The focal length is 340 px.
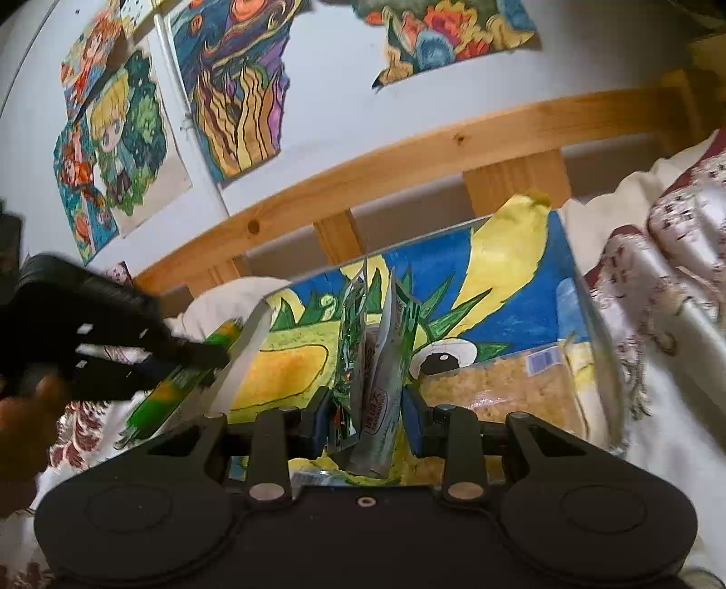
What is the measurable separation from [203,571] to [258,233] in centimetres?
44.2

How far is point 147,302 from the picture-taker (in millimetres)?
154

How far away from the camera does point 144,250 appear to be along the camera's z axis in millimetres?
587

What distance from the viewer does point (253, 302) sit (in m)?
0.441

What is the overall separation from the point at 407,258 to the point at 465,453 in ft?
0.973

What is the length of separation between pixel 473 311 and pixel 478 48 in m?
0.342

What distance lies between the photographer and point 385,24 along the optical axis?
1.073 ft

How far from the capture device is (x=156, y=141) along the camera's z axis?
47.2cm

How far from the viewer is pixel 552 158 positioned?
30.1 cm

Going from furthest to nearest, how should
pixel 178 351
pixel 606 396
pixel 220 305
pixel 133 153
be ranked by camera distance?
1. pixel 133 153
2. pixel 220 305
3. pixel 178 351
4. pixel 606 396

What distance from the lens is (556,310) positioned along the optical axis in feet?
0.704

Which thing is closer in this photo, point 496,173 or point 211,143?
point 496,173

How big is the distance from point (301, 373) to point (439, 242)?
19.1 cm

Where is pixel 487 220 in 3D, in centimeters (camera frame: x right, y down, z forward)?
(11.5, -8.9, 30.6)

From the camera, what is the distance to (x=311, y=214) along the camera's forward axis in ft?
1.321

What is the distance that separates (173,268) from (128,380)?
37.3 cm

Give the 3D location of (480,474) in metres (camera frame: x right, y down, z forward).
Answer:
(0.023, 0.032, 0.060)

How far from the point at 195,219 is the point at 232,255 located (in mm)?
148

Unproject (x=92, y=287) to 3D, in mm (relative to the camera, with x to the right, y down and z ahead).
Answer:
(-138, -12, 129)

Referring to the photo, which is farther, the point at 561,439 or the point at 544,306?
the point at 544,306

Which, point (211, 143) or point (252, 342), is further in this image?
point (211, 143)

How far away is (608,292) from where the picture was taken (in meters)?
0.197

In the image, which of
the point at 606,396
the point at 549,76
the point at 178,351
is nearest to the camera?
the point at 606,396
